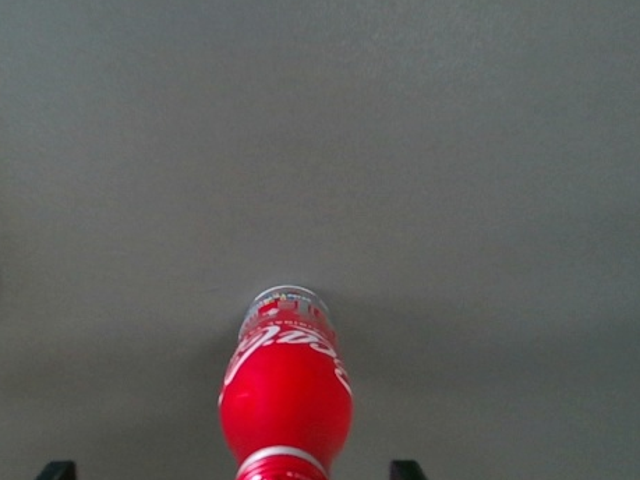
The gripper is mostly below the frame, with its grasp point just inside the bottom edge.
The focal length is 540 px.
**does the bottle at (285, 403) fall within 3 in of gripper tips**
yes

